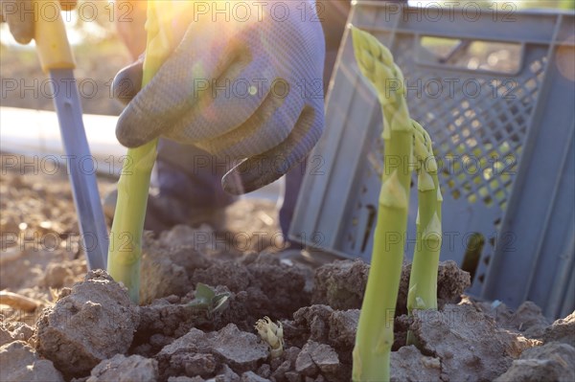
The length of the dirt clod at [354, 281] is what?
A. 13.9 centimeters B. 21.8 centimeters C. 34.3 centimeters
A
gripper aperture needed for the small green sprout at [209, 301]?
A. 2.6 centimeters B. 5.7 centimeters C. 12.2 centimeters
A
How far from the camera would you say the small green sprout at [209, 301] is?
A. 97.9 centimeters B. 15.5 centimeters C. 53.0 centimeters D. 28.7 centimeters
A
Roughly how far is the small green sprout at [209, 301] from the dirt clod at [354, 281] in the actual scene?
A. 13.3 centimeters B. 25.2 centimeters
A
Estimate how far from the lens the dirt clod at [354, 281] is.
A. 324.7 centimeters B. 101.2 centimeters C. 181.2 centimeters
B
